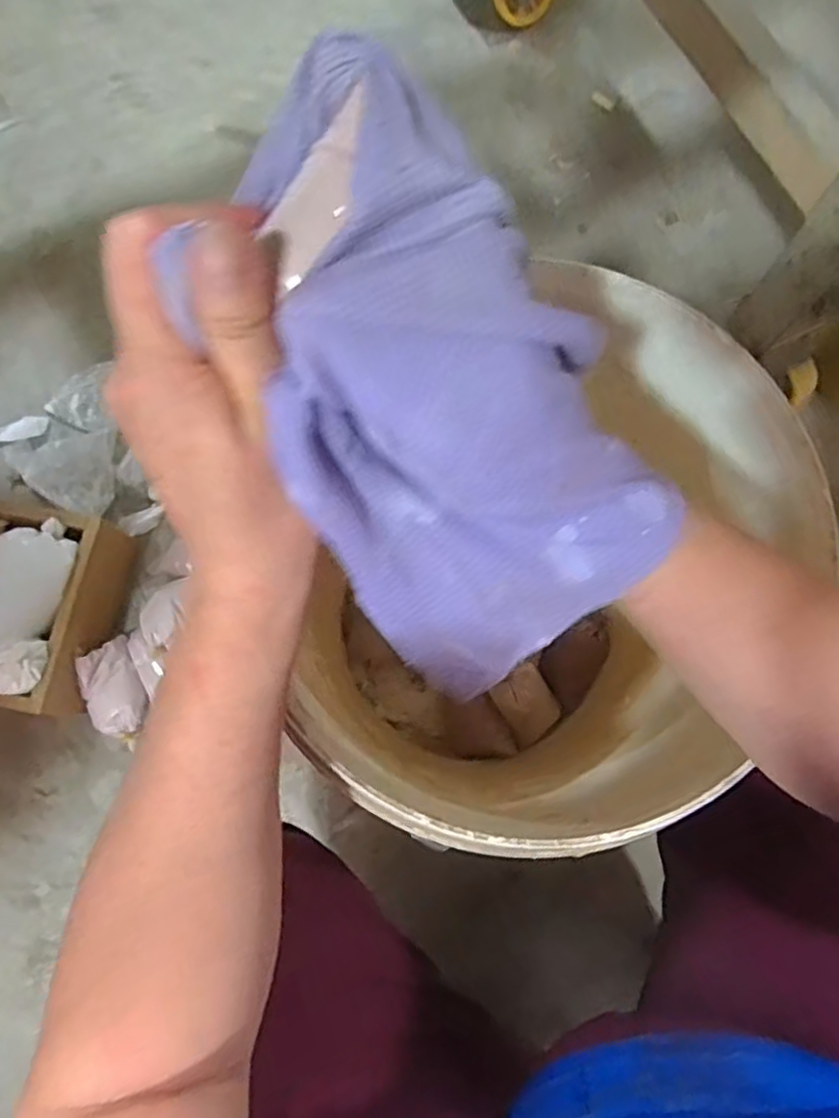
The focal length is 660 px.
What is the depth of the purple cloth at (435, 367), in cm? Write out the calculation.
Endpoints: (300, 63), (646, 578)
Real size ≈ 20.1 cm
Apparent size = √((646 - 300)² + (578 - 63)²) = 620 px
Distance from the camera = focal length × real size / apparent size = 660 × 20.1 / 620 = 21.4 cm
